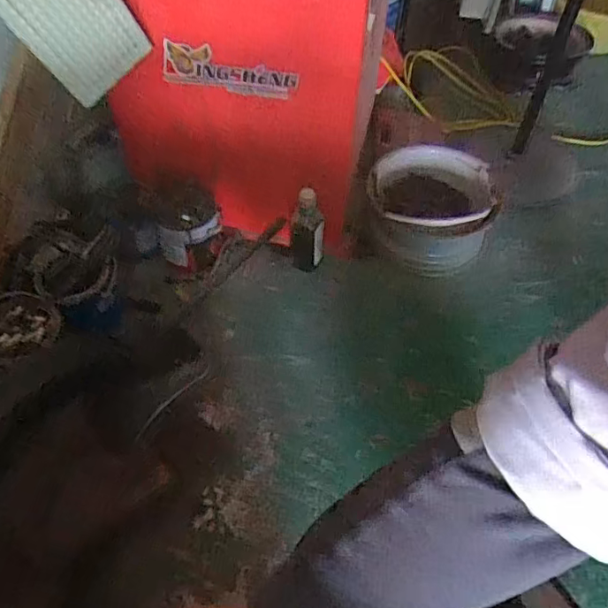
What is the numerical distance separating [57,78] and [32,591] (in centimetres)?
92.1

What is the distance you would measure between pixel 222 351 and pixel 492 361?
2.115ft

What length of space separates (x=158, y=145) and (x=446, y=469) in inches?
50.86

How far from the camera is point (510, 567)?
0.959 ft

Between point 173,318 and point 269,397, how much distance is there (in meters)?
0.311

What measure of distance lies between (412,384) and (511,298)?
0.367 metres

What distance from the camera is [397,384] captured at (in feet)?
3.891

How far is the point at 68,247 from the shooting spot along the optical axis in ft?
3.996

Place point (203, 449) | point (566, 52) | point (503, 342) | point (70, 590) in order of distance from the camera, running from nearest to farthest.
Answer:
point (70, 590) < point (203, 449) < point (503, 342) < point (566, 52)

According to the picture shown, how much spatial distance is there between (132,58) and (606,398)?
3.819ft

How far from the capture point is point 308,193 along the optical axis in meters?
1.254

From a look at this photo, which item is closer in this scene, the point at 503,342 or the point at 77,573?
the point at 77,573

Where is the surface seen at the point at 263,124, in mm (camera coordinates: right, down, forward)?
(-103, -463, 1314)

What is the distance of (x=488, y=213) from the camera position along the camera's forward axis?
4.272 feet

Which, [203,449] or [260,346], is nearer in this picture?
[203,449]

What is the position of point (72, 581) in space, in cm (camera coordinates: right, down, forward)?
(-38.2, 45.6, 85.6)

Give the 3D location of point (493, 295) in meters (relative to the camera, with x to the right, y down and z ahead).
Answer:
(0.487, -0.022, 1.317)

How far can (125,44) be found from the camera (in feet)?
3.544

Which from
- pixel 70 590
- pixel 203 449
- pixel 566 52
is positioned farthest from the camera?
pixel 566 52

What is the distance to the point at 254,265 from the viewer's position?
136.6 centimetres

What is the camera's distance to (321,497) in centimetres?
103.5

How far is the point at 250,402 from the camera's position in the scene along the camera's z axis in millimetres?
1133

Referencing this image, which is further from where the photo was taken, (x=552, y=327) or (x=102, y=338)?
(x=552, y=327)
